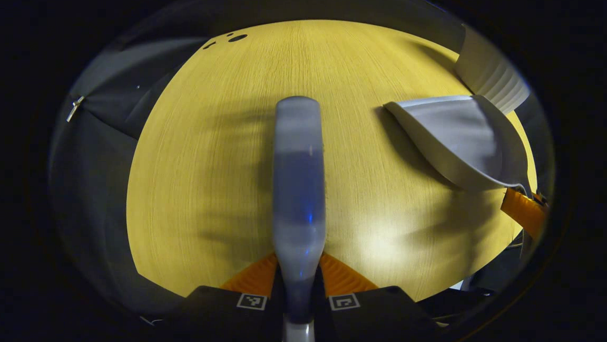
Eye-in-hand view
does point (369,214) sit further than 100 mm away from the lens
Yes

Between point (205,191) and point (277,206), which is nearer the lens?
Point (277,206)

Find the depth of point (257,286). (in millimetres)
Roughly 76 mm

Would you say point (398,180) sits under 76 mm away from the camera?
No

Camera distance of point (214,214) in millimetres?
Roughly 153 mm

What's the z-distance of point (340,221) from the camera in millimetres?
Roughly 149 mm

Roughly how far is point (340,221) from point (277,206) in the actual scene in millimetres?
Roughly 74 mm

